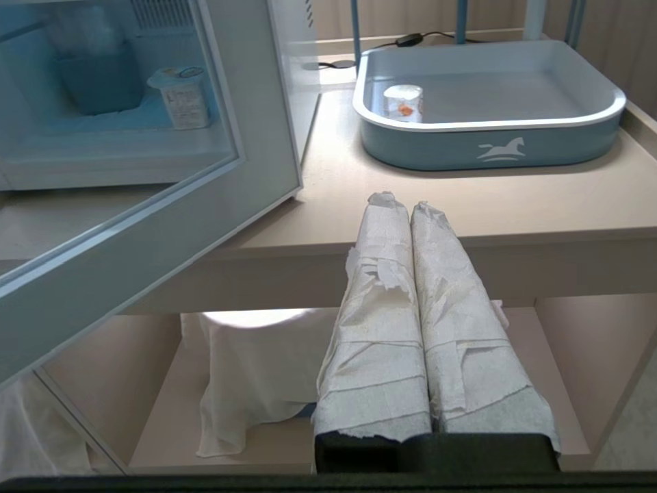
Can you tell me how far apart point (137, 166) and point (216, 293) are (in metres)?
0.182

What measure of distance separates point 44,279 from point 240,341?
16.12 inches

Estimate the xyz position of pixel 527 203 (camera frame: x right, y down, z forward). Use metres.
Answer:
(0.218, -0.048, 0.471)

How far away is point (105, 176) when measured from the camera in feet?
1.847

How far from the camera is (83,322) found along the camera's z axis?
389 millimetres

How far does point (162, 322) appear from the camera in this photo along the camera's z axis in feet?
3.182

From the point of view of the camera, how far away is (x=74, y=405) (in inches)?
28.09

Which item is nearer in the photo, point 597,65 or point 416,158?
point 416,158

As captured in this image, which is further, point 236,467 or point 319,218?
point 236,467

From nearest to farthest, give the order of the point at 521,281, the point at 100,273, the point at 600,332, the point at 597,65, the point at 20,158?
1. the point at 100,273
2. the point at 521,281
3. the point at 20,158
4. the point at 600,332
5. the point at 597,65

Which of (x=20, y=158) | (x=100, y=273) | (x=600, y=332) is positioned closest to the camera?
(x=100, y=273)

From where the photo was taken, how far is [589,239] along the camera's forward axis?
430 millimetres

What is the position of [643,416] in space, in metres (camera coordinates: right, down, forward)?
(0.868, 0.470, 1.143)

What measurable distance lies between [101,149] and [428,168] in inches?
15.53

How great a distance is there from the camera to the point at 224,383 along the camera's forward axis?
2.581ft

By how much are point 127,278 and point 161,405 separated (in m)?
0.607

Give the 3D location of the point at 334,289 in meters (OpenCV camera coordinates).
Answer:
(0.007, 0.048, 0.500)

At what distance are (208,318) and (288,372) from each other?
0.523 ft

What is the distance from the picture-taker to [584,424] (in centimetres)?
74.3

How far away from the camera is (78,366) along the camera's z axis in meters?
0.721

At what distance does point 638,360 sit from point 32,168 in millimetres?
815

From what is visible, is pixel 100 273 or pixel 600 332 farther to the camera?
pixel 600 332

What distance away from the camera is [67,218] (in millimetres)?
544
